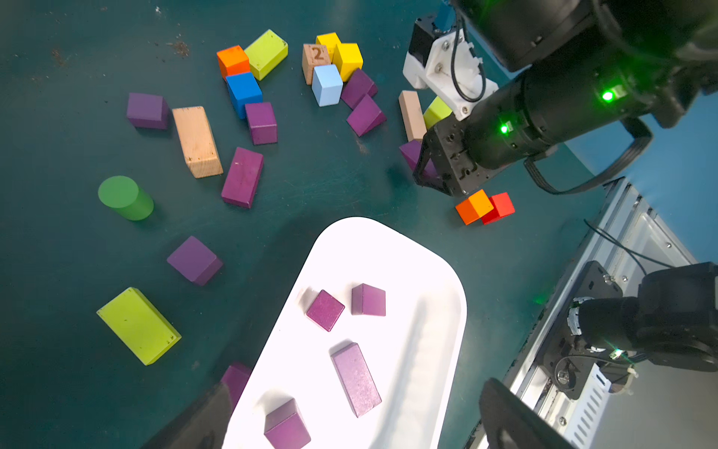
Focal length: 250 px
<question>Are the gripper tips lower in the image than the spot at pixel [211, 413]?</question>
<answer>no</answer>
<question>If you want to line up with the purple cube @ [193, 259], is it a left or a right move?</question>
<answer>left</answer>
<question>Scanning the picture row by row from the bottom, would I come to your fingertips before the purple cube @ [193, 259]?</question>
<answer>yes</answer>
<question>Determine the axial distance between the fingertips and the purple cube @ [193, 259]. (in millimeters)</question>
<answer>132</answer>
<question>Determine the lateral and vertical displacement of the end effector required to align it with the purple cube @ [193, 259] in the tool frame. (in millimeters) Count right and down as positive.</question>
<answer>-144, 26</answer>
